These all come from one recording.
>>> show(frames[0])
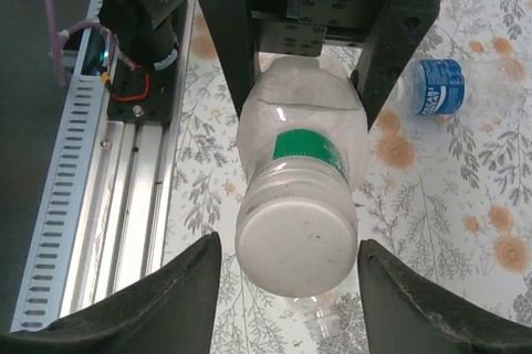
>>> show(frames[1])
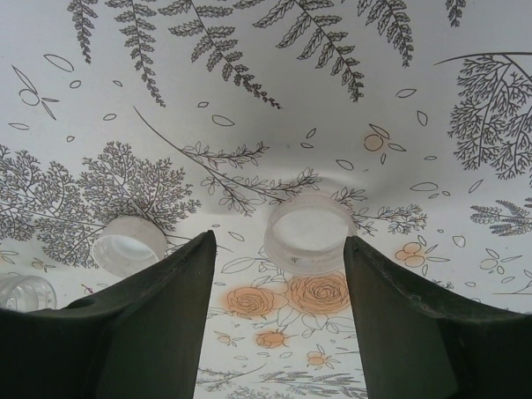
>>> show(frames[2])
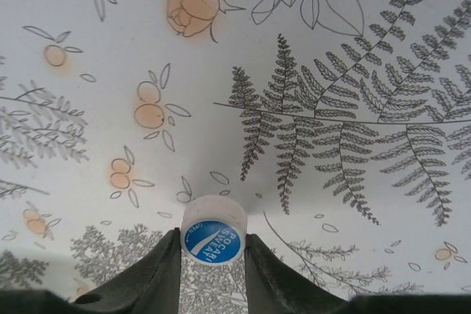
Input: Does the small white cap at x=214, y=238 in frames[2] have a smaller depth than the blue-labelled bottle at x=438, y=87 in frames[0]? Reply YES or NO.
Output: YES
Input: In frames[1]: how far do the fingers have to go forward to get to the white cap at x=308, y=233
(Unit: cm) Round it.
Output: 1 cm
